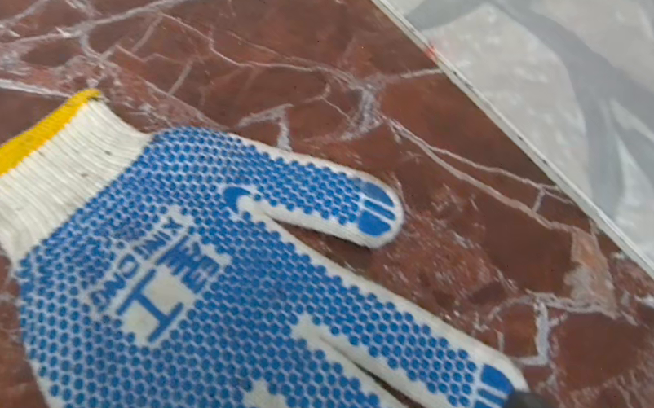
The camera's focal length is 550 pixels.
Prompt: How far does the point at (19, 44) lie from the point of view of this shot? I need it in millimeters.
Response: Around 249 millimeters.

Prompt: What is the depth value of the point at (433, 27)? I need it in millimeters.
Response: Around 381 millimeters.

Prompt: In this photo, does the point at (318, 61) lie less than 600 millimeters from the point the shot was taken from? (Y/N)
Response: Y.

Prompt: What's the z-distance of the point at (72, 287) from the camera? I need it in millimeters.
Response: Around 191 millimeters.

